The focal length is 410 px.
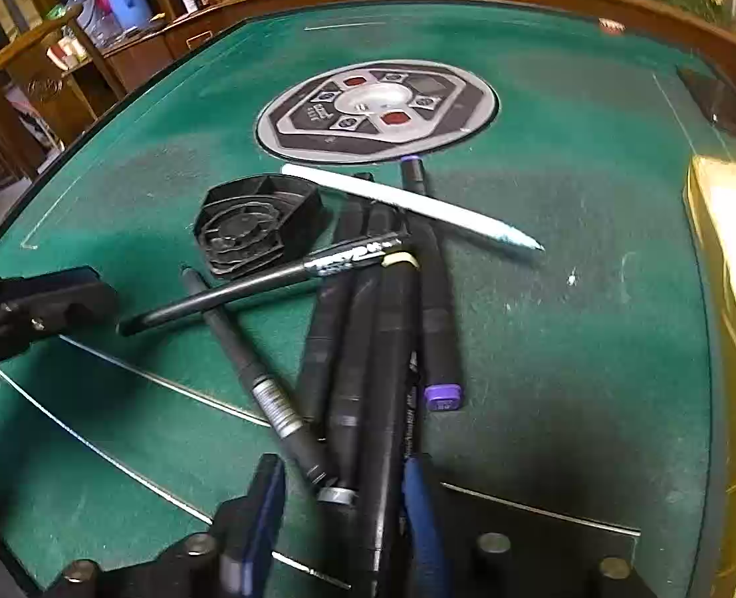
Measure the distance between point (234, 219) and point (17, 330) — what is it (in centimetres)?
11.5

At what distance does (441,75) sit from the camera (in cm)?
32.3

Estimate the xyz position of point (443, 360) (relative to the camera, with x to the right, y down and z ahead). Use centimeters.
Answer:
(2.8, 2.2, 14.5)

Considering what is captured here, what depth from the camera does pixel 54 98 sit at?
31.79 inches

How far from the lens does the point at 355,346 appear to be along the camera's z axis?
153mm

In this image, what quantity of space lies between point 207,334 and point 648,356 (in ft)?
0.67

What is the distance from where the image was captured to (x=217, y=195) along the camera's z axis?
0.21 metres

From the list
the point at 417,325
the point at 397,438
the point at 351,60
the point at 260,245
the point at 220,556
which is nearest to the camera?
the point at 220,556

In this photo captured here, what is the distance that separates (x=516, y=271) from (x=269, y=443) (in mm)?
132

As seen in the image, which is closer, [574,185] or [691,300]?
[691,300]

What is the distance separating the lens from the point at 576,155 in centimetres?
23.2

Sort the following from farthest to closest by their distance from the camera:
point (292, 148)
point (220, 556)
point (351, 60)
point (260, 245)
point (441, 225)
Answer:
point (351, 60), point (292, 148), point (441, 225), point (260, 245), point (220, 556)

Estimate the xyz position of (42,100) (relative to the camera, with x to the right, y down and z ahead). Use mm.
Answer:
(-887, -607, 775)

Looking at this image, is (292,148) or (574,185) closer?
(574,185)

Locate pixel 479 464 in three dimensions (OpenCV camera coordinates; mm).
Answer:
(40, 57, 132)

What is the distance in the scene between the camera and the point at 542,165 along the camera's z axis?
0.23 meters

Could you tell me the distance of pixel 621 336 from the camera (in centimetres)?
15.3

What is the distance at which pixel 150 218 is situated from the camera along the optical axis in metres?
0.26

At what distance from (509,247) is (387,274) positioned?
67mm

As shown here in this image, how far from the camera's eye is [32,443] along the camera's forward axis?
162 mm

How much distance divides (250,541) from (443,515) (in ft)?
0.14

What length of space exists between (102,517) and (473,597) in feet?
0.54

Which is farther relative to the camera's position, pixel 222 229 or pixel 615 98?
pixel 615 98
